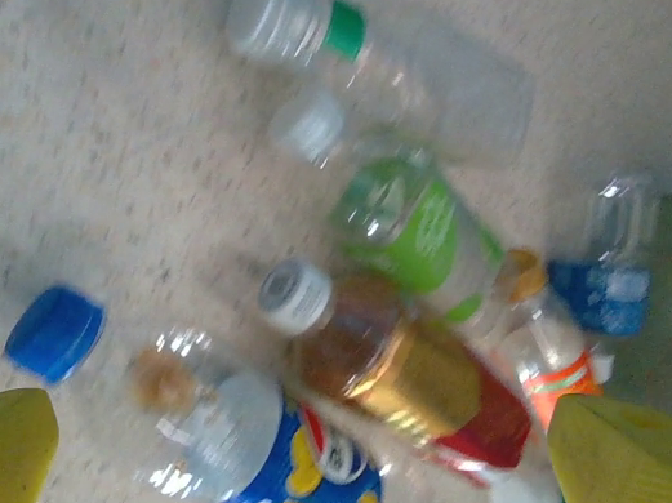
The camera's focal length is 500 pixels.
Q: Do your fingertips sit right of the blue-capped bottle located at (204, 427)? (Y/N)
A: Y
Q: Horizontal direction for moving the blue-capped bottle to the blue cap located at (57, 330)? (left/right)
A: Left
Q: In the image, going from the blue-capped bottle to the blue cap located at (57, 330), is the direction up or down?
A: Up
Q: Say the robot moves its gripper 4 cm forward in the direction it's pointing. Would the fingertips end up short of where they'd be level with the blue-capped bottle? (Y/N)
A: Y
